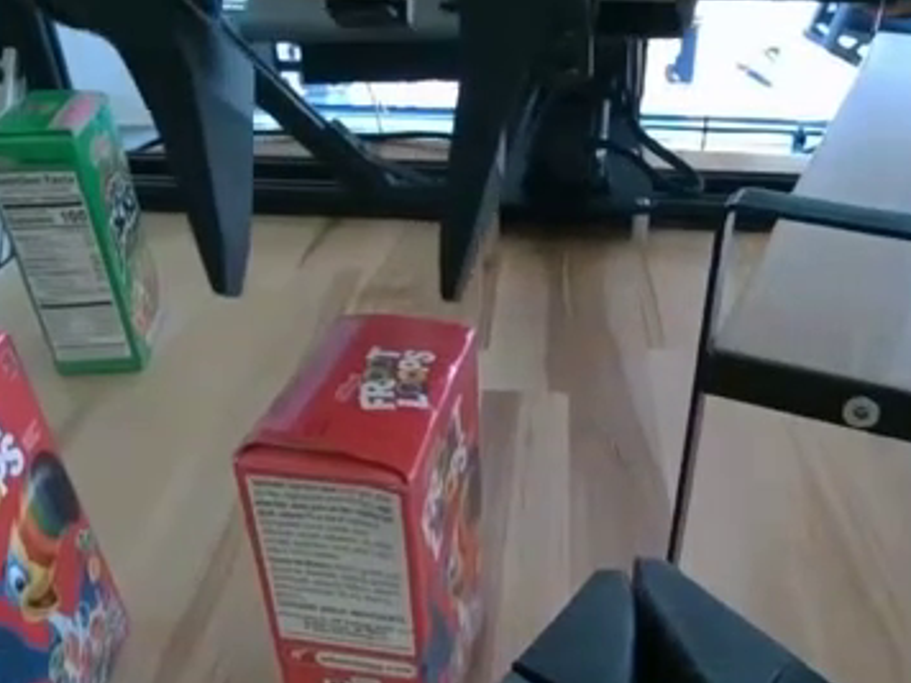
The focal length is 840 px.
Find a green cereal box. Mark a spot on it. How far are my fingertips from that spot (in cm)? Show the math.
Where the fingertips would meet: at (636, 593), depth ≈ 10.9 cm
Green cereal box: at (47, 149), depth ≈ 36.0 cm
Forward = object depth − fingertip depth = 36.0 − 10.9 = 25.1 cm
Right of the fingertips ≈ -23.2 cm
Down from the fingertips ≈ -15.0 cm
Total distance = √(forward² + right² + down²) = √(25.1² + (-23.2)² + (-15.0)²) = 37.3 cm
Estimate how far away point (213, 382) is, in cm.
42.8
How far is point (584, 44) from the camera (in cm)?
21.4
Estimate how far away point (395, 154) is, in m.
0.679
